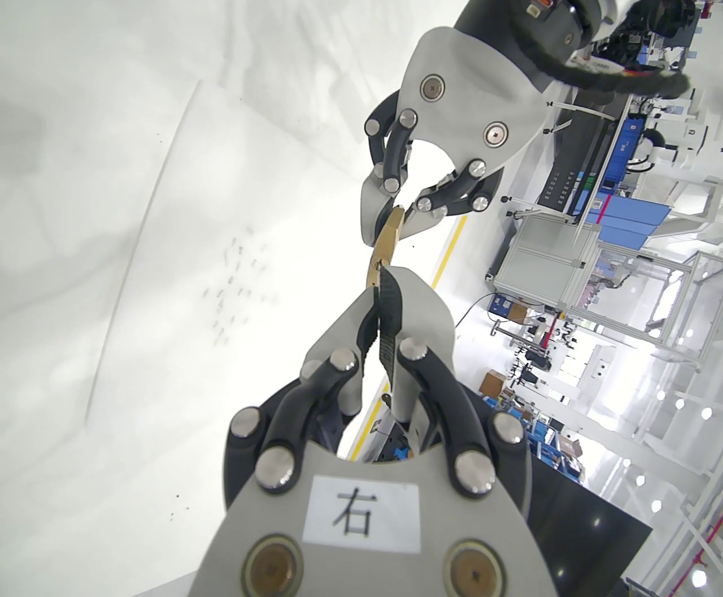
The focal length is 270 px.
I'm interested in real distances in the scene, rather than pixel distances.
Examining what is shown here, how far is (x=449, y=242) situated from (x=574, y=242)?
144.4 centimetres

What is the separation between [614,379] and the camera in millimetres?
4901

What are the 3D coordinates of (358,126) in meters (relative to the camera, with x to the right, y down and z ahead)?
(-0.009, -0.176, 0.293)

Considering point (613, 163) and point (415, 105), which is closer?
point (415, 105)

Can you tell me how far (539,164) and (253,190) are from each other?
150.69 inches

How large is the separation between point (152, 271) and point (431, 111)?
23.3 cm

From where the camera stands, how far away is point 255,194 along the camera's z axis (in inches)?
9.53

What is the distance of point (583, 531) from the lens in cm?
154.1

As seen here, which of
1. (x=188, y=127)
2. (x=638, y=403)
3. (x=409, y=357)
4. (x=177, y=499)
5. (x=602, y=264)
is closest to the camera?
(x=409, y=357)

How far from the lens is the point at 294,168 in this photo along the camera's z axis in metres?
0.260

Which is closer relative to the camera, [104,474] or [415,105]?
[415,105]

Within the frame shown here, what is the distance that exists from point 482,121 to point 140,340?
297 millimetres

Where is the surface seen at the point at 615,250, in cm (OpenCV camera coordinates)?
(247.9, -34.2, 256.1)

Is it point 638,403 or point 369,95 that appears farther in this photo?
point 638,403

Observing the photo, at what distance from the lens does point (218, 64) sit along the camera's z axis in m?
0.187

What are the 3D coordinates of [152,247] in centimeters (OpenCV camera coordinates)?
(-16.8, -3.0, 19.9)

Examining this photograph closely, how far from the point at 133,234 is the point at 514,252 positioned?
342.7 cm

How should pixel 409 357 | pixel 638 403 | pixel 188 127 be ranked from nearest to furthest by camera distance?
1. pixel 409 357
2. pixel 188 127
3. pixel 638 403

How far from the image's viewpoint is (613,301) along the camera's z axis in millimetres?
2582

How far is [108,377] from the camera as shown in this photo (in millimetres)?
206

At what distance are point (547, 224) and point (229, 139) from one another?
343.7 centimetres

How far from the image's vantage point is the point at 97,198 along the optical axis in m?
0.167

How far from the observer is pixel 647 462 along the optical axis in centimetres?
382.2
